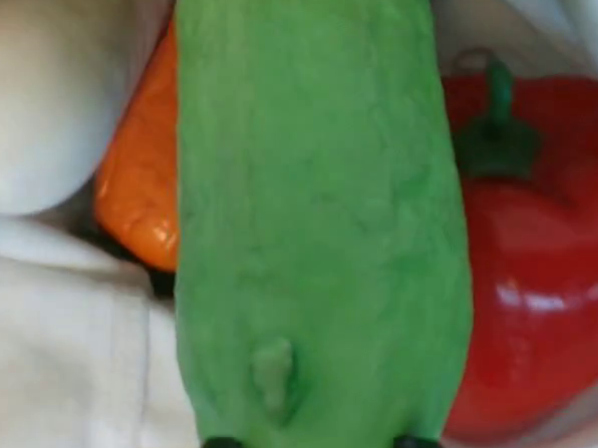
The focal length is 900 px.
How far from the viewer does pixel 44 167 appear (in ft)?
0.660

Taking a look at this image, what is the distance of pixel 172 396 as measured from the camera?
224 mm

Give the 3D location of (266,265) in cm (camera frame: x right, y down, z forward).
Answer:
(-0.4, 0.5, 11.3)

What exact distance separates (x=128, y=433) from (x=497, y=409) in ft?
0.295

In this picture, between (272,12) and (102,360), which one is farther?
(102,360)

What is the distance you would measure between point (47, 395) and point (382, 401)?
0.421 feet

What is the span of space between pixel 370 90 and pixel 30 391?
0.129m

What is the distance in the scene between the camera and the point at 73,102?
0.657ft

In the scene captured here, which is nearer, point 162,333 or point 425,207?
point 425,207

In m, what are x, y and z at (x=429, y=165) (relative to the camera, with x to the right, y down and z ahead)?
(0.018, -0.008, 0.126)

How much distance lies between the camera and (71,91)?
0.654 ft

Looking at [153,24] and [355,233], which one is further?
[153,24]

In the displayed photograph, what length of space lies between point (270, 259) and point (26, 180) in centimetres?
10.4

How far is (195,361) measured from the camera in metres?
0.114

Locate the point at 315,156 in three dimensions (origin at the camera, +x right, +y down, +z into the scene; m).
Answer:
(0.002, -0.009, 0.120)

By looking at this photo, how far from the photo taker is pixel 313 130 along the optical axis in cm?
12.1

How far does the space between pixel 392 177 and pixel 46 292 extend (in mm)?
126

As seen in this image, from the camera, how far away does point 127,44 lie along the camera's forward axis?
216 mm

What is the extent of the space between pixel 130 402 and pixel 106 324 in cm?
2.0

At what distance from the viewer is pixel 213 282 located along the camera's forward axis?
116mm

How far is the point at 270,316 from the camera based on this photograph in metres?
0.111
